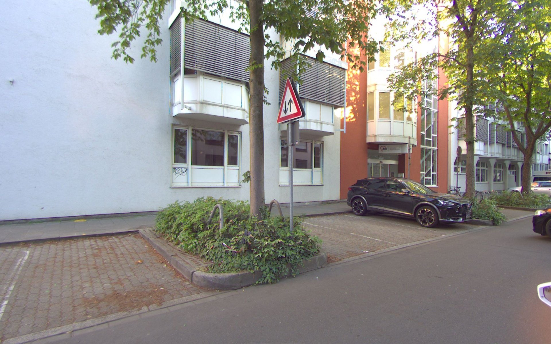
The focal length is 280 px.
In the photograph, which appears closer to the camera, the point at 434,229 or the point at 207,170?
the point at 434,229

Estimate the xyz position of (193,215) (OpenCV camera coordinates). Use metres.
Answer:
(-1.55, 0.74, 5.23)

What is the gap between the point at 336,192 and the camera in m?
14.9

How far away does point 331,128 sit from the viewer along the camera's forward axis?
42.0 feet

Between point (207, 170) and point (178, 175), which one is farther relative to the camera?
point (207, 170)

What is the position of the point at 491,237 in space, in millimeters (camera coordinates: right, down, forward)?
(5526, 1577, 7315)

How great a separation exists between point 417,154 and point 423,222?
502 inches

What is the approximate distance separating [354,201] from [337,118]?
508cm

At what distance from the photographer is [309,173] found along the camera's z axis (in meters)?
13.8

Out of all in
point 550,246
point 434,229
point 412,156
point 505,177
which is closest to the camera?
point 550,246

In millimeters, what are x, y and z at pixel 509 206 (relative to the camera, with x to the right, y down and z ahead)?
(12164, 1628, 14827)

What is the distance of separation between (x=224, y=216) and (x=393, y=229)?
5.40 meters

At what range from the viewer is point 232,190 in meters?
11.2

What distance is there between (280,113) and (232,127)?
6274 millimetres

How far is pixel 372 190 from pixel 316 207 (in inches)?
91.2

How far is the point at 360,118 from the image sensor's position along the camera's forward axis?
649 inches

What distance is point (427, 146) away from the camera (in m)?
21.5

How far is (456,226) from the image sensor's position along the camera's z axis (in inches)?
355

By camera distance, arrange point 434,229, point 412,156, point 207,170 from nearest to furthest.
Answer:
point 434,229 → point 207,170 → point 412,156

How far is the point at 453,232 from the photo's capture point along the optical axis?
8032 millimetres

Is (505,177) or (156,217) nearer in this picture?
(156,217)

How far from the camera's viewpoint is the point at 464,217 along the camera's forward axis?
9047 millimetres

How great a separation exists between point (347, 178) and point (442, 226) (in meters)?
7.05
